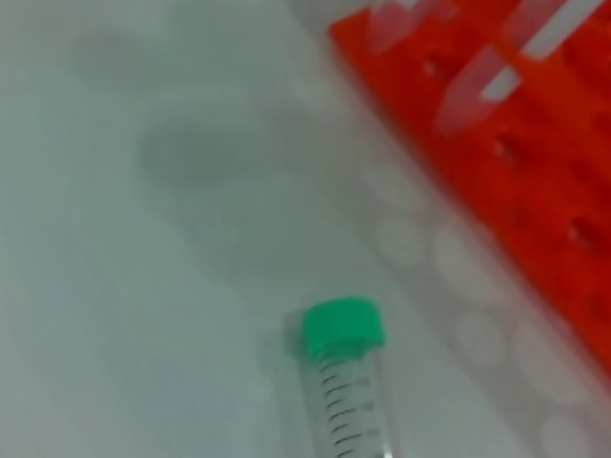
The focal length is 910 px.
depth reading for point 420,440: 24.5 cm
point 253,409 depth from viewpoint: 22.9 cm
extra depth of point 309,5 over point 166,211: 6.1 cm
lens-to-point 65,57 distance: 25.4 cm
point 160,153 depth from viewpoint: 25.3 cm
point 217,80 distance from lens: 27.4 cm
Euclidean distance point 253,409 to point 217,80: 10.2 cm
